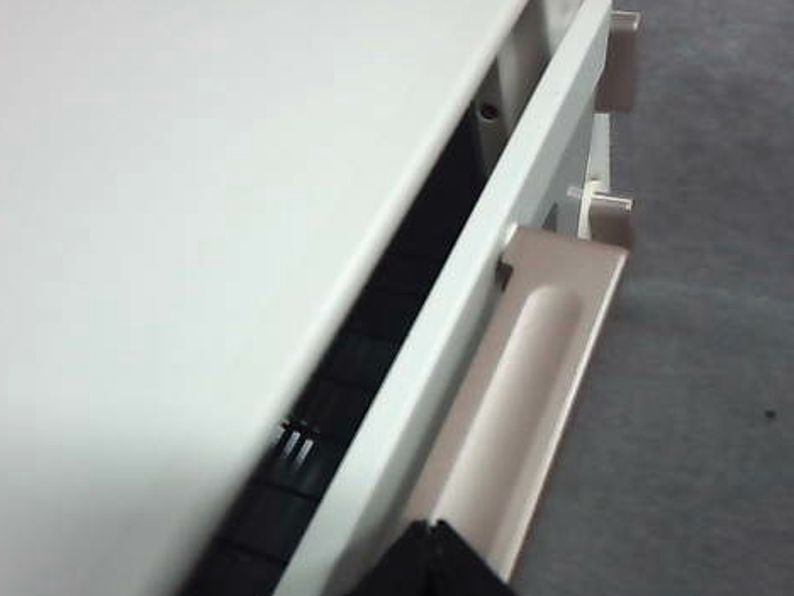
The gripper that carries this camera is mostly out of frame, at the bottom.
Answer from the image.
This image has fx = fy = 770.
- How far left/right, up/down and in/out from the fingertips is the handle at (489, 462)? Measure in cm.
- right: 1.0 cm, up: 1.1 cm, forward: 2.0 cm
